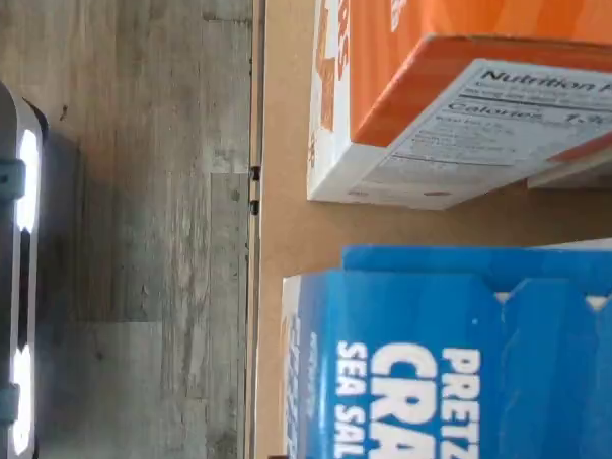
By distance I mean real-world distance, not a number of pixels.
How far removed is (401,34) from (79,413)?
98.1cm

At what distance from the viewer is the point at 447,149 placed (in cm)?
18.1

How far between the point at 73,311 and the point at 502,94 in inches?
37.70

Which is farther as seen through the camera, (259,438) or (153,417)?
(153,417)

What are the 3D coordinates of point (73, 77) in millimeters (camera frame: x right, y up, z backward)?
(-379, 247, -1014)

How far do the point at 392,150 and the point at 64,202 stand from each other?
0.91 metres

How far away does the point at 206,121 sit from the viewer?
103.3 centimetres

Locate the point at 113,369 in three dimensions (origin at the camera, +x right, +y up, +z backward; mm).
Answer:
(-305, -223, -981)

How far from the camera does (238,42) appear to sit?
1050mm

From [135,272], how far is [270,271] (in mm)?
738

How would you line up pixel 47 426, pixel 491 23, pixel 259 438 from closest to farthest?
pixel 491 23, pixel 259 438, pixel 47 426

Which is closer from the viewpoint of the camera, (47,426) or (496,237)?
(496,237)

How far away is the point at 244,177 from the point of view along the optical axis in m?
1.03

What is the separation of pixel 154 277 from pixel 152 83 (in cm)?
32.1

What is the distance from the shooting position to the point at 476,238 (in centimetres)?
31.8

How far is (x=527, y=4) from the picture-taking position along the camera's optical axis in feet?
0.35

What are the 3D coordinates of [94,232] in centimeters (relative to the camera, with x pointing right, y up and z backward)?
(-34.0, -0.5, -99.7)

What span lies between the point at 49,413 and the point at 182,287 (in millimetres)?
280

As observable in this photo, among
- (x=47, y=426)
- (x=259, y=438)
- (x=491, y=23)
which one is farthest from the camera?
(x=47, y=426)

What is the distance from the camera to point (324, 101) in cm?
24.5

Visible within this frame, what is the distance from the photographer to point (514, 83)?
0.12 meters

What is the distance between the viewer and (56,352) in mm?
974

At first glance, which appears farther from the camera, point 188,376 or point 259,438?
point 188,376
